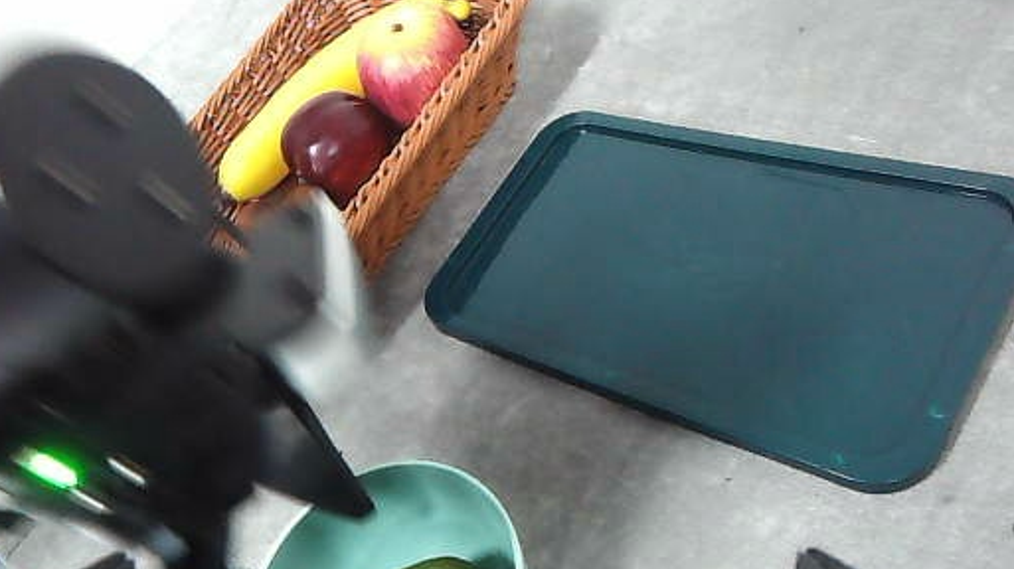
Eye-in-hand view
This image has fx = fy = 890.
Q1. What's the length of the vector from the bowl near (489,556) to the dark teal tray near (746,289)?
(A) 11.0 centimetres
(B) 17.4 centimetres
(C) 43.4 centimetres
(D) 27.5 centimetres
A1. (B) 17.4 centimetres

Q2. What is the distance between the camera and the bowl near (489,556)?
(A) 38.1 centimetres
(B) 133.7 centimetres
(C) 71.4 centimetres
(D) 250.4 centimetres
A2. (A) 38.1 centimetres

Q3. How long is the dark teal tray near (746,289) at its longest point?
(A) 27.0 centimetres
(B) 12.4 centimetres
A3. (A) 27.0 centimetres

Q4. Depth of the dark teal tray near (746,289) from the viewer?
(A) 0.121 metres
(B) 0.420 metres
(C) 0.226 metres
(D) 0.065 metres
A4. (B) 0.420 metres

